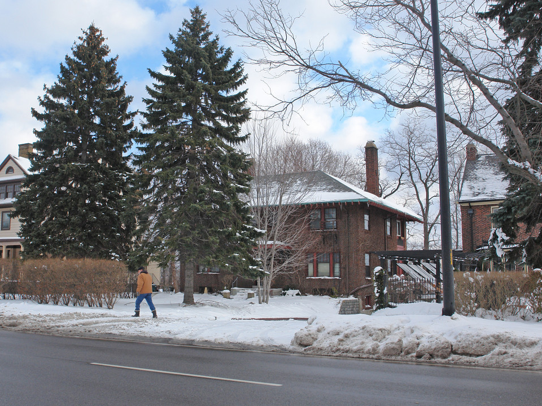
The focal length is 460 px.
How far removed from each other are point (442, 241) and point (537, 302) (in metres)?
4.13

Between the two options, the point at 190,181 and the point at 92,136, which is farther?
the point at 92,136

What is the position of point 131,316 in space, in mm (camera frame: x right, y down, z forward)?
(-4848, 3944, 16212)

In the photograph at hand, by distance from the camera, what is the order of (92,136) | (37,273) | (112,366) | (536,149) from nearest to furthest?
(112,366), (536,149), (37,273), (92,136)

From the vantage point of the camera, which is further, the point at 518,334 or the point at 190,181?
the point at 190,181

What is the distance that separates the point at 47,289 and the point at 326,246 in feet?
58.2

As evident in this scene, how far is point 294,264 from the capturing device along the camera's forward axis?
2638 centimetres

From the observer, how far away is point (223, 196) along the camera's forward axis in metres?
21.5

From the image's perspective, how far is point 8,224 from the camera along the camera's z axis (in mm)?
42462

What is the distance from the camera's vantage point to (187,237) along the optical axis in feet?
66.9

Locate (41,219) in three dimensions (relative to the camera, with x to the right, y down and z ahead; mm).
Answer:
(-12750, 893, 25876)

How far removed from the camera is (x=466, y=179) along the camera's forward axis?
32558 mm

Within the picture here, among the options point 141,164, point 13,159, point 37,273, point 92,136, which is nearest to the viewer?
point 37,273

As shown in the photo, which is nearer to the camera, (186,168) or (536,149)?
(536,149)

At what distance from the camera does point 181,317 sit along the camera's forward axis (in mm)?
16375

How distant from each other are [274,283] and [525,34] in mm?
22300

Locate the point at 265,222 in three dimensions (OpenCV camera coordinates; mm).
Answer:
(-286, 1042, 24877)

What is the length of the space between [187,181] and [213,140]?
2570mm

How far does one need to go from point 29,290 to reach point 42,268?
4.51 feet

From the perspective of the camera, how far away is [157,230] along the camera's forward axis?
73.7 ft

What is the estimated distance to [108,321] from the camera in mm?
14713

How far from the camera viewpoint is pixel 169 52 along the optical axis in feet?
76.3

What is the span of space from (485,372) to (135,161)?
1960 cm
